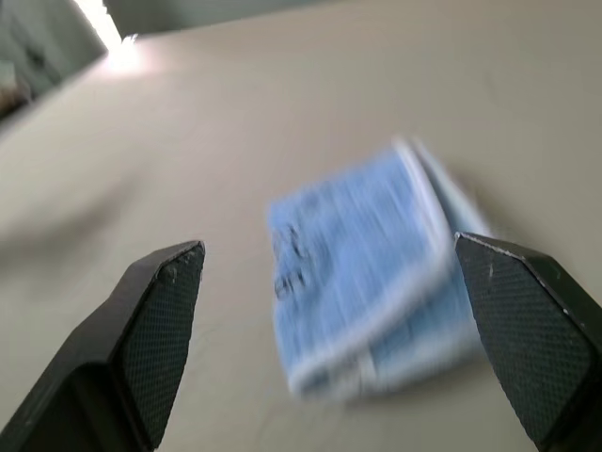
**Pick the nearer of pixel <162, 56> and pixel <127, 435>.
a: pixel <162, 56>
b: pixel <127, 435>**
b

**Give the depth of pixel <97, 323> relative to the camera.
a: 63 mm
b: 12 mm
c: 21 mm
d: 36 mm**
a

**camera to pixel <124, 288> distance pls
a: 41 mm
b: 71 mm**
b

